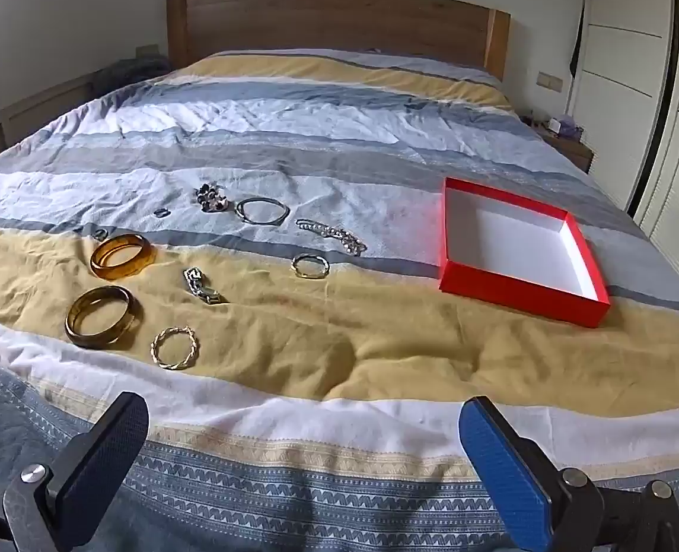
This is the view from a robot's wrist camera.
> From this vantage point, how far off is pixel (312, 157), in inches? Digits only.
25
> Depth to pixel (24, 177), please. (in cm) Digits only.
53
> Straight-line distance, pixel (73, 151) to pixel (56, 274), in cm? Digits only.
54
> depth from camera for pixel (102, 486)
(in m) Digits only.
0.06
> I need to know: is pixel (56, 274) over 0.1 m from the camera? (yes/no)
yes
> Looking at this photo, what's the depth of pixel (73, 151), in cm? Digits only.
66
